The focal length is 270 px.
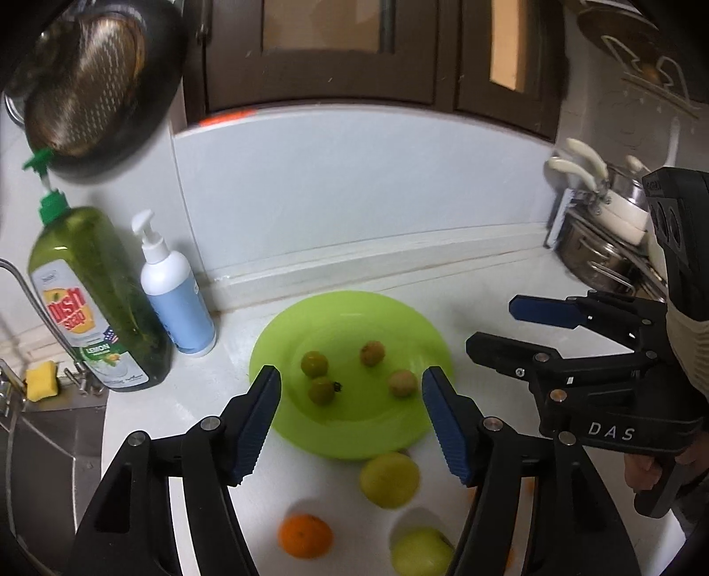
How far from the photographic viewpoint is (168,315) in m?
0.24

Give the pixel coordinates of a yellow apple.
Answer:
(423, 552)

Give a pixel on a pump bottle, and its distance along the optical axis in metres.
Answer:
[177, 301], 0.242 metres

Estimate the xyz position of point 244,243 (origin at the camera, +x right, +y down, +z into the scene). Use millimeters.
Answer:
(-139, -74, 331)

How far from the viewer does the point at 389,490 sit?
0.543 feet

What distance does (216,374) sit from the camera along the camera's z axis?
0.29m

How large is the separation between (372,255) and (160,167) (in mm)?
314

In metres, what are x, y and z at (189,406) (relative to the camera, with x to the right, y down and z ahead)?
(-0.182, 0.119, 0.251)

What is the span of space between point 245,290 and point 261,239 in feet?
0.25

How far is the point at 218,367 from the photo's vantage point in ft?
0.97

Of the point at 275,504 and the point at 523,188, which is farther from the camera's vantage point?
the point at 523,188

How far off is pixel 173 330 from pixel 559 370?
33.6cm

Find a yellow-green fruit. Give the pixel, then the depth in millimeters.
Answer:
[389,481], 169 millimeters

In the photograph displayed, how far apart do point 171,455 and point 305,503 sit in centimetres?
18.2

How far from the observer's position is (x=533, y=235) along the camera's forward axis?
0.51 metres

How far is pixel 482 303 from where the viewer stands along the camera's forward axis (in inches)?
15.40

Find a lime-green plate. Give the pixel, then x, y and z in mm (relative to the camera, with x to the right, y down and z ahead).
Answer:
(355, 324), at (5, 29, 344)

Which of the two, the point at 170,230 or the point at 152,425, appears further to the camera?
the point at 170,230

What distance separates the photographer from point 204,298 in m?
0.34

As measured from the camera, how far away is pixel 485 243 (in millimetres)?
470

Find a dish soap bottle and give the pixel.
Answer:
[98, 310]
